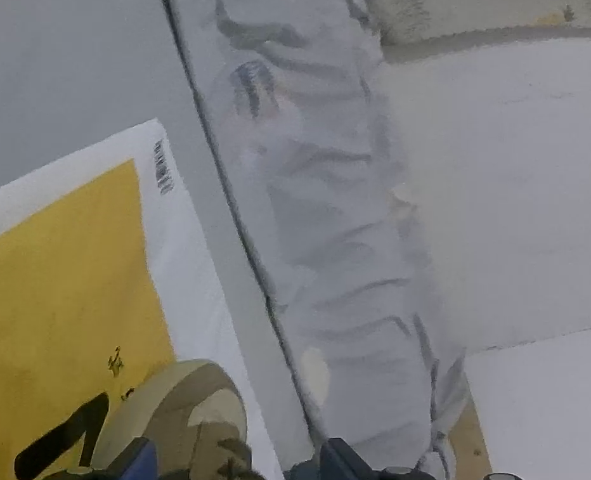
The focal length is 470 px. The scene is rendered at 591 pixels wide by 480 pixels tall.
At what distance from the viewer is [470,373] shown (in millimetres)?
1499

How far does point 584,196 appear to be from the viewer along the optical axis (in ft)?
4.308

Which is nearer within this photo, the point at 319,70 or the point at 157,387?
the point at 157,387

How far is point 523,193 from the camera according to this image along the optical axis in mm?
1325

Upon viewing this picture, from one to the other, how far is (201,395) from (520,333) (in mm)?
1597

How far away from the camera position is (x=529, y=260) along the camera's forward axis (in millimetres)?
1419

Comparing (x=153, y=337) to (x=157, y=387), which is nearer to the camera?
(x=157, y=387)

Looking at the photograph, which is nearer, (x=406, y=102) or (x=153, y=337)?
(x=153, y=337)

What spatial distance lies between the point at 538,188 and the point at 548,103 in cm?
26.4

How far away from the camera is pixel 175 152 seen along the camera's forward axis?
0.370 metres

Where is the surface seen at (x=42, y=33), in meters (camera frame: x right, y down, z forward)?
(-0.122, -0.112, 0.200)

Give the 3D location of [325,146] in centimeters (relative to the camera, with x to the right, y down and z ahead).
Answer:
(5.0, -15.2, 75.5)

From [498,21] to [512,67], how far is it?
0.471 ft

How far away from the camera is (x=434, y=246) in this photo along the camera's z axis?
1403mm

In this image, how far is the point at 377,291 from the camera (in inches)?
34.71

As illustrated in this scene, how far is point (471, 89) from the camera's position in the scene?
120.1 centimetres

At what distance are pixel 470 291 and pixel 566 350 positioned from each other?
45.2 cm
